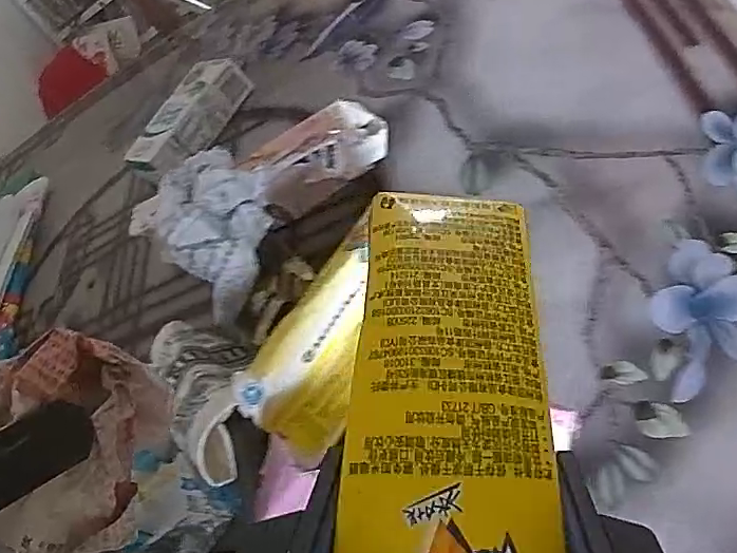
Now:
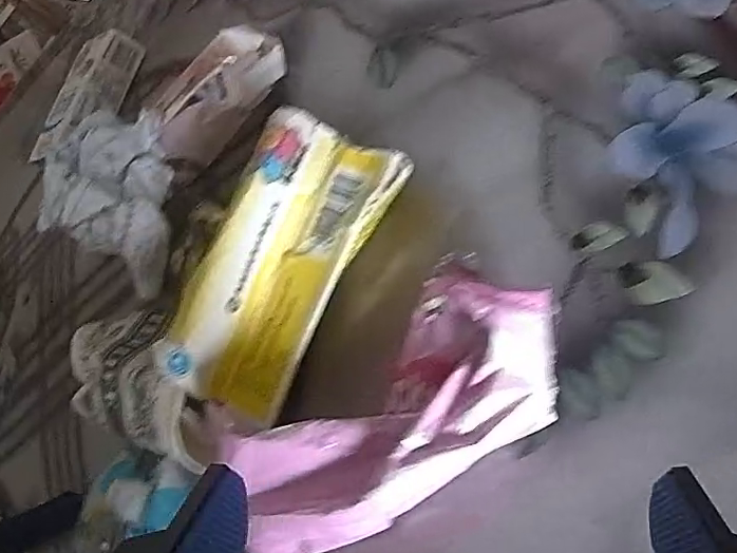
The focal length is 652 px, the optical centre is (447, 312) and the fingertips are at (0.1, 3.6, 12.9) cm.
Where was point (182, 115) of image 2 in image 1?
[288, 171]
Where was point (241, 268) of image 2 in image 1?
[322, 328]
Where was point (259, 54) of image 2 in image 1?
[366, 131]
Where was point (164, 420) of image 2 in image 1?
[199, 423]
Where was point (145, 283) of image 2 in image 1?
[222, 311]
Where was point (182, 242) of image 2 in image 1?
[266, 285]
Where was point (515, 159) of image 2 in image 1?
[570, 291]
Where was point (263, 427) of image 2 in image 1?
[311, 464]
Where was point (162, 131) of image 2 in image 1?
[269, 182]
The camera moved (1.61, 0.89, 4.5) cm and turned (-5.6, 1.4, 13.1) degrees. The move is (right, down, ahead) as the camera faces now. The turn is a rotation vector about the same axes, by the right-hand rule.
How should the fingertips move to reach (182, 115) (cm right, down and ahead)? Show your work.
In image 1: (288, 171)
Lens distortion: too large to triangulate
Depth ≈ 29.8 cm
Right of the camera ≈ -13.4 cm
Down from the camera ≈ -9.9 cm
From the fingertips = (right, down, depth) − fingertips = (-13.4, -9.9, 29.8) − (0.1, 3.6, 12.9) = (-13.5, -13.5, 16.9) cm
If I closed now, would that point be between the fingertips? no
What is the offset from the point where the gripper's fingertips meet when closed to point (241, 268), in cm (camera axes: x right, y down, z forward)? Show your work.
In image 1: (322, 328)
Lens distortion: too large to triangulate
Depth ≈ 23.5 cm
Right of the camera ≈ -7.7 cm
Down from the camera ≈ -1.6 cm
From the fingertips = (right, down, depth) − fingertips = (-7.7, -1.6, 23.5) − (0.1, 3.6, 12.9) = (-7.8, -5.2, 10.6) cm
If I closed now, would that point be between the fingertips? no
